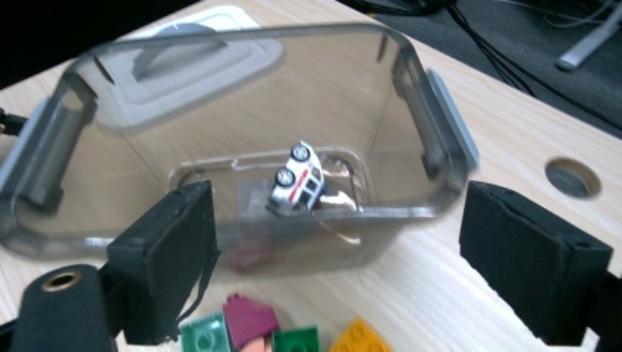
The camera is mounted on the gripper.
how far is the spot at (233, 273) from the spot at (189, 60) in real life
Around 0.167 m
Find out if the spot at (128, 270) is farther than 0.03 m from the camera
Yes
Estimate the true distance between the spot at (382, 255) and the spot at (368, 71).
Around 0.154 m
